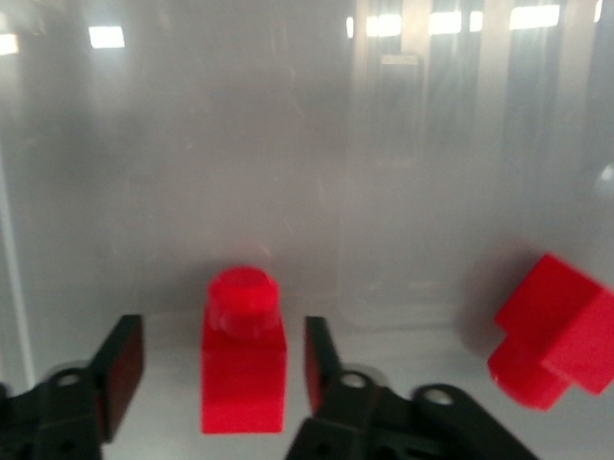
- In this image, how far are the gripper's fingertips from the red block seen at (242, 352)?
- 12 millimeters.
